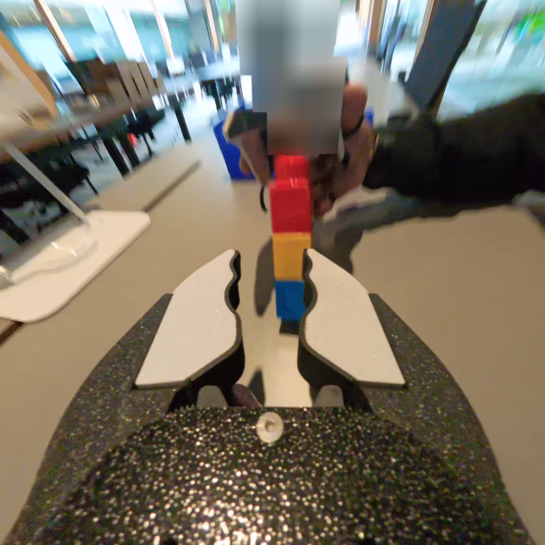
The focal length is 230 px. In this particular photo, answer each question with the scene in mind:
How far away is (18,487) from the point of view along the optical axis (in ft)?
0.521

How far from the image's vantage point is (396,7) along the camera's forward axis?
11.414 feet

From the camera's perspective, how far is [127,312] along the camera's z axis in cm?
26.1

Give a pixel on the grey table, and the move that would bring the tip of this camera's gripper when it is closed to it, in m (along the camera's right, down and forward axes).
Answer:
(442,294), offset (0.173, 0.032, 0.088)

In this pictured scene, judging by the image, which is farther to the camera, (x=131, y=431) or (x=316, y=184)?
(x=316, y=184)

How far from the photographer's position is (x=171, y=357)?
6.8 centimetres

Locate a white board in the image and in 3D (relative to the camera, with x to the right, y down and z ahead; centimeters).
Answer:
[73,256], at (-29.2, -2.4, 33.6)

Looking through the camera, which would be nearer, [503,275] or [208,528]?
[208,528]

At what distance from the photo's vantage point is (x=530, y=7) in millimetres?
2897

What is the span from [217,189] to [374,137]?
0.303m

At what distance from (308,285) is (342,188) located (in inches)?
7.74

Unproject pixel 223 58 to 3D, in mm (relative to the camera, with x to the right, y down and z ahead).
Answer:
(-1041, -4580, 4890)

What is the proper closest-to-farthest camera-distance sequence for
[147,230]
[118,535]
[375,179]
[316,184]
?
1. [118,535]
2. [316,184]
3. [375,179]
4. [147,230]

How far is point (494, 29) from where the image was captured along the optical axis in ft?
10.327

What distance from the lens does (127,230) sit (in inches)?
15.00

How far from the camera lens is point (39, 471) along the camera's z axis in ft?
0.485

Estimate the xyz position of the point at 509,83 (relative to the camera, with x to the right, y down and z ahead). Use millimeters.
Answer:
(3204, -2548, 3089)

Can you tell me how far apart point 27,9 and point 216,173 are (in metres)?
7.857

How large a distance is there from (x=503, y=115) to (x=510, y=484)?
37.8 centimetres
